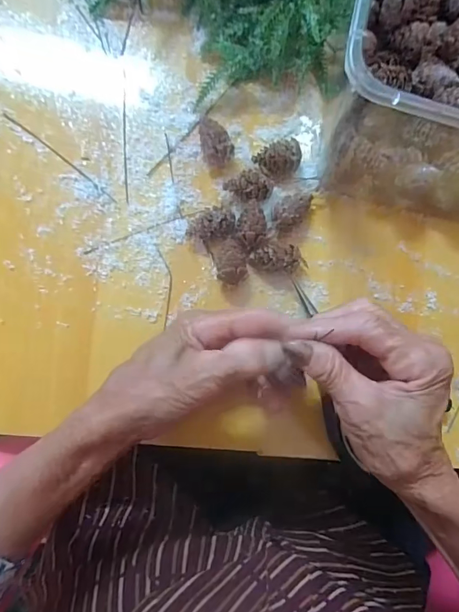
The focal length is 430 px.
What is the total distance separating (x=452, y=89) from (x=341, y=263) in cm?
14.5

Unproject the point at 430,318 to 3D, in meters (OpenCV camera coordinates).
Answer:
(0.162, 0.011, 0.332)

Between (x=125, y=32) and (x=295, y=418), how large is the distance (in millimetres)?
320

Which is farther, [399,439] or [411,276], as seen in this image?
[411,276]

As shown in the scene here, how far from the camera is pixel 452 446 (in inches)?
12.33

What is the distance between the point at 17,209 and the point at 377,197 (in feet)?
0.882

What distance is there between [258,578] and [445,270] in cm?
28.3

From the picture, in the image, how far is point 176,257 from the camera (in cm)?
32.9

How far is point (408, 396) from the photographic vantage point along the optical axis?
21.9 centimetres

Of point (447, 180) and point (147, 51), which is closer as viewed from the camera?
point (447, 180)

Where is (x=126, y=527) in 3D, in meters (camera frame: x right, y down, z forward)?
(-0.089, 0.191, 0.360)

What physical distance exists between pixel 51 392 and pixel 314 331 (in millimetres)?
195

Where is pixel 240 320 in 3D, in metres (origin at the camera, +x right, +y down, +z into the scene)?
(0.008, 0.010, 0.262)

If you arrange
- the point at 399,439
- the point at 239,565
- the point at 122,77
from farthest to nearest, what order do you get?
the point at 122,77, the point at 239,565, the point at 399,439

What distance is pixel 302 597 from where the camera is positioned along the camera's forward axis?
0.286 meters

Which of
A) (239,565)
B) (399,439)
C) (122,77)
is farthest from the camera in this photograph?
(122,77)

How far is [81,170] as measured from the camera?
1.102 feet

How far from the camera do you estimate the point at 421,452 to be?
0.215 metres

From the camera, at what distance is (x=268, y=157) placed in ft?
1.078

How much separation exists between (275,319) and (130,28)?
26.0cm

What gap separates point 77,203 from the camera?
0.332m

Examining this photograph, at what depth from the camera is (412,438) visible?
213 millimetres

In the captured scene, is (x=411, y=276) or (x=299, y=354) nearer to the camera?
(x=299, y=354)
